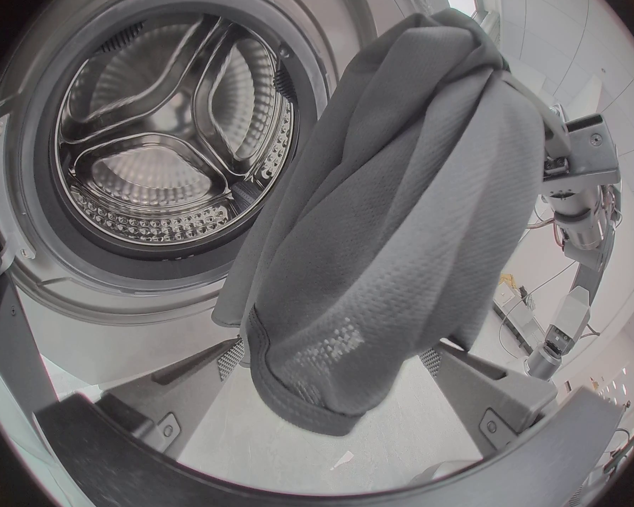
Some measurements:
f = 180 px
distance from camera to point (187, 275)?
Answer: 9.0 inches
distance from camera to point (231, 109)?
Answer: 12.8 inches
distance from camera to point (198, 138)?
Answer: 12.6 inches
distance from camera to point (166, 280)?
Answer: 8.0 inches
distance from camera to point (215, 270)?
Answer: 9.8 inches
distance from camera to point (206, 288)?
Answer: 10.2 inches
